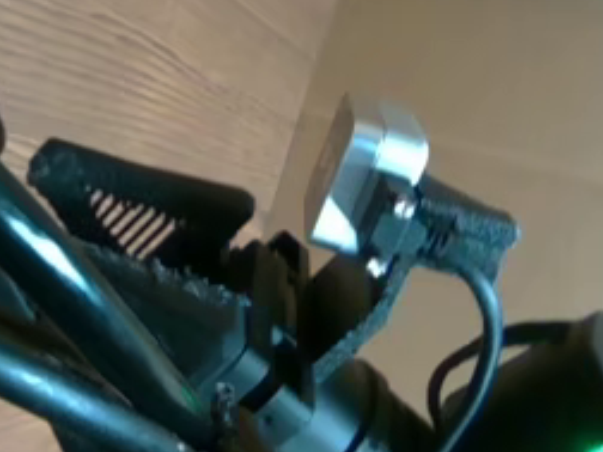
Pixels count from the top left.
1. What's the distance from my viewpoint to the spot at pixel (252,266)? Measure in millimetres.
248
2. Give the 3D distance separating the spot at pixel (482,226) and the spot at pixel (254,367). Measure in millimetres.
76
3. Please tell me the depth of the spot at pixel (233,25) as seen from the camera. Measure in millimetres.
818
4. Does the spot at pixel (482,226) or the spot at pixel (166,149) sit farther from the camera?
spot at pixel (166,149)
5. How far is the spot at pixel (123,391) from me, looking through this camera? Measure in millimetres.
79
